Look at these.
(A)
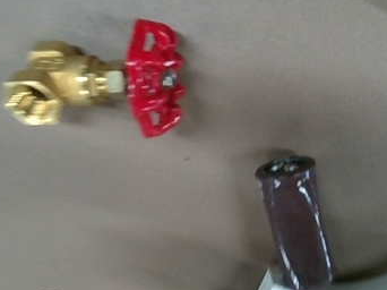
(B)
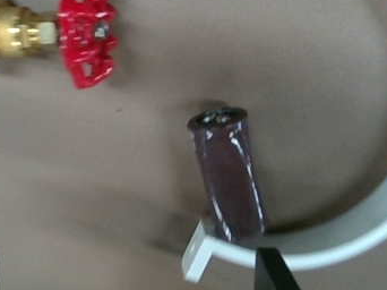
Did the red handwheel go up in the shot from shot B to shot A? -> no
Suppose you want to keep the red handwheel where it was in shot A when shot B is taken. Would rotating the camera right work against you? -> yes
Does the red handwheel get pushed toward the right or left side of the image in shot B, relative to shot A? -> left
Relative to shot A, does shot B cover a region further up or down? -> down
